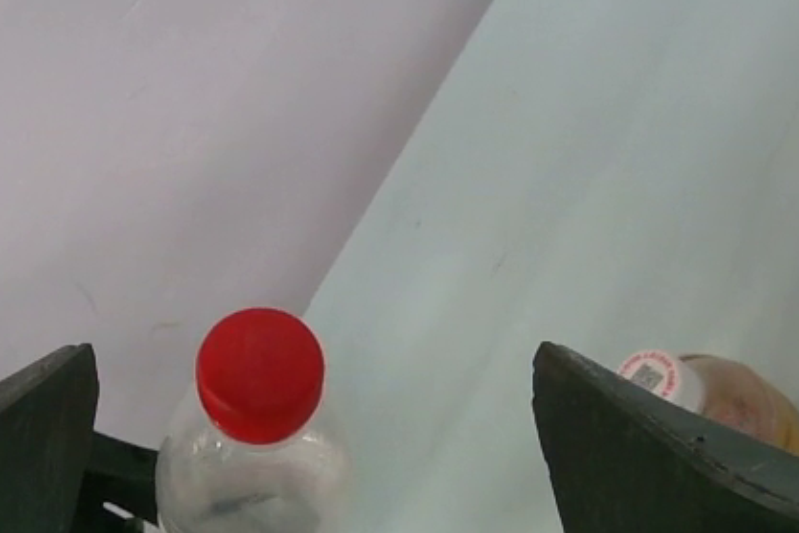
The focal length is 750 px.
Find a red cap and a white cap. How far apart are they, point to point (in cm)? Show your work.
Red cap: at (261, 357), depth ≈ 17.7 cm
White cap: at (652, 369), depth ≈ 30.2 cm
Offset in the image plane ≈ 15.0 cm
Depth offset = 30.2 − 17.7 = 12.5 cm
Straight-line distance = √(offset in the image plane² + depth offset²) = √(15.0² + 12.5²) = 19.5 cm
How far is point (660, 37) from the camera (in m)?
0.649
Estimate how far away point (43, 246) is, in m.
0.778
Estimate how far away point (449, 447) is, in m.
0.610
